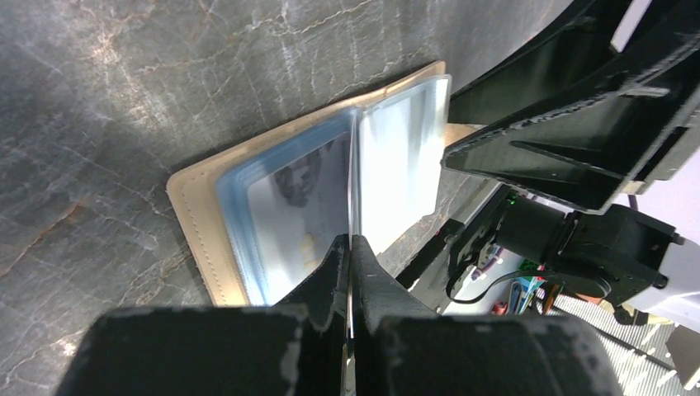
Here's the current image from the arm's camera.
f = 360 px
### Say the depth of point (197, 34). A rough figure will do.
4 in

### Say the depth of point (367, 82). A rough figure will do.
6 in

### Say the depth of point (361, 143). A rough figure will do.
6 in

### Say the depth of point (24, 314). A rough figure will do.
4 in

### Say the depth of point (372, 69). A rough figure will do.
6 in

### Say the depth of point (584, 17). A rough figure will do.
7 in

